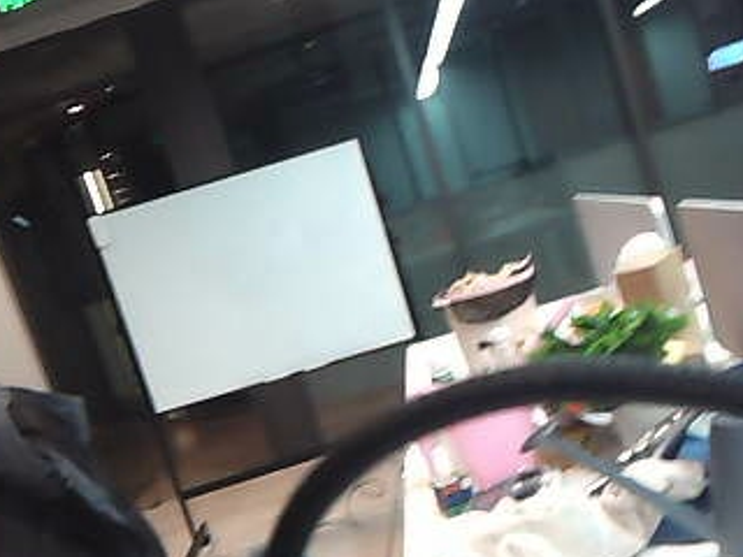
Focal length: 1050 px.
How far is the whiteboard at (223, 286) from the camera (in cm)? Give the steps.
Actual span ≈ 118.8 cm
Edge pixels: (123, 316), (386, 238)
Apparent span = sqrt((386 - 123)^2 + (316 - 238)^2) = 274 px
Distance from the camera = focal length * actual span / apparent span = 1050 * 118.8 / 274 = 455.3 cm
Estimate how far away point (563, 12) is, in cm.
539.8
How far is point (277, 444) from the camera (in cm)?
539.5
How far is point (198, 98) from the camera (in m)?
5.58
